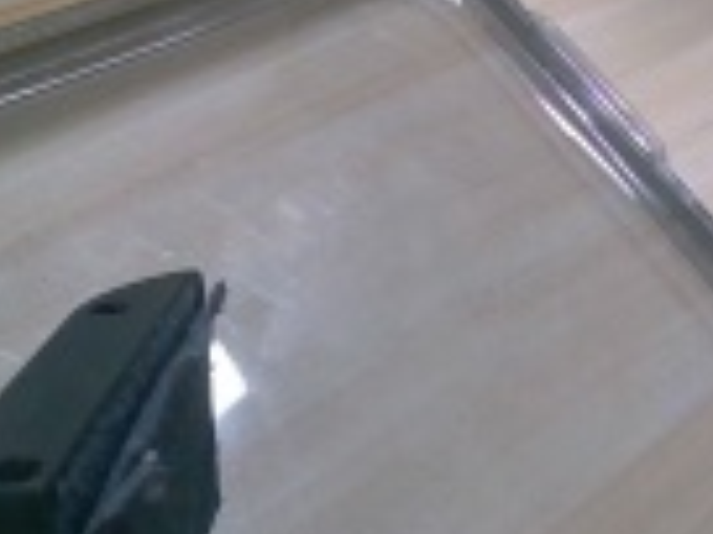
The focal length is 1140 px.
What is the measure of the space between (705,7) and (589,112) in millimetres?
56

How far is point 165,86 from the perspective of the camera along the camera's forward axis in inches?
7.98

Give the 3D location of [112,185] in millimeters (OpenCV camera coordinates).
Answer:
(-39, -13, 189)

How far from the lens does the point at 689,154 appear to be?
0.238 metres

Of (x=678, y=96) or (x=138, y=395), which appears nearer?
(x=138, y=395)

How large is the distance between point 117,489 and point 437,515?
0.345 ft

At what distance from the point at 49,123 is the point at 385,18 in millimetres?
71

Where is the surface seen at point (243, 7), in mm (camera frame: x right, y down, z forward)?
(-21, -49, 217)

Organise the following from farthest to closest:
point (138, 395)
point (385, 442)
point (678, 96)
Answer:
point (678, 96) > point (385, 442) > point (138, 395)

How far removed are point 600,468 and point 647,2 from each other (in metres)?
0.120

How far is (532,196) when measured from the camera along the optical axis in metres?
0.215

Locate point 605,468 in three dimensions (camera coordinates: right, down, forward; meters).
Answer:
(0.042, 0.034, 0.190)

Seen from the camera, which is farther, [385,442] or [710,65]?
[710,65]

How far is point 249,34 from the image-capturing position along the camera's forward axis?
214 millimetres

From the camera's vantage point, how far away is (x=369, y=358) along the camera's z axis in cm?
18.7

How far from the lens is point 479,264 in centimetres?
20.4

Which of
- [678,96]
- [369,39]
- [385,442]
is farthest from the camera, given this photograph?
[678,96]

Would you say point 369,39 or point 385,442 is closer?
point 385,442

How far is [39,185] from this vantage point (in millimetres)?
185

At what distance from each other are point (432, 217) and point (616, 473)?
5.6 cm

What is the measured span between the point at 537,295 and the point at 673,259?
0.109ft

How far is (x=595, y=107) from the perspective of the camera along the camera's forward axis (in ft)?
0.759

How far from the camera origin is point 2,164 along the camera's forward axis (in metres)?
0.185
